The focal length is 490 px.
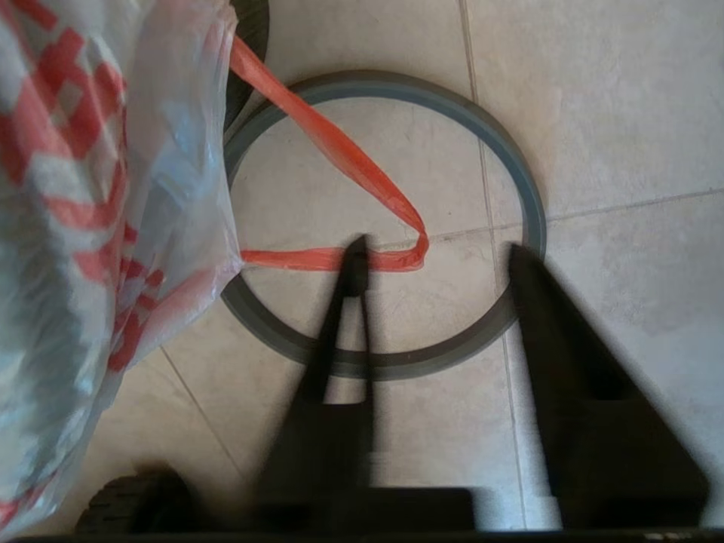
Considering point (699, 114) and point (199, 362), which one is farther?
point (199, 362)

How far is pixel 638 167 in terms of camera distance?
33.0 cm

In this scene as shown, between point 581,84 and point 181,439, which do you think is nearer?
point 581,84

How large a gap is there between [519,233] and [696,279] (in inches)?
6.22

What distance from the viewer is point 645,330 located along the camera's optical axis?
1.340 ft

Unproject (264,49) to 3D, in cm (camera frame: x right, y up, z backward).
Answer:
(-6.2, 14.2, -31.7)

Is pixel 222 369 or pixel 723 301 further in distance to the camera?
pixel 222 369

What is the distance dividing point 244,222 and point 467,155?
0.179 m

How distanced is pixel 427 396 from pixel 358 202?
0.214 metres

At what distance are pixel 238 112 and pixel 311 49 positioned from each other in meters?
0.067

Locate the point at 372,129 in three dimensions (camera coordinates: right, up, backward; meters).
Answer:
(0.008, 0.098, -0.336)

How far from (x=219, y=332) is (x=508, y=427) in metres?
0.302

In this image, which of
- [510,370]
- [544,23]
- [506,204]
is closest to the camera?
[544,23]

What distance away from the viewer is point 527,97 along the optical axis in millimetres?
311

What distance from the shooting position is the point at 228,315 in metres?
0.439

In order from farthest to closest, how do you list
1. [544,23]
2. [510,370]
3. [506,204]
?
[510,370] → [506,204] → [544,23]

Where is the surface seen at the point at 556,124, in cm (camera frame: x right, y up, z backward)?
(13.3, 10.0, -31.9)

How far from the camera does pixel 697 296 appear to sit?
1.262 ft

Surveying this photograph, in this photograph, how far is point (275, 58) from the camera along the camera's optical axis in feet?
1.044

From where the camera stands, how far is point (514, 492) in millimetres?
549

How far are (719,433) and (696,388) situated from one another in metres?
0.081

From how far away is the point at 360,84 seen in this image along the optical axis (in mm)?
313

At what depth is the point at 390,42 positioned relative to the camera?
303 millimetres
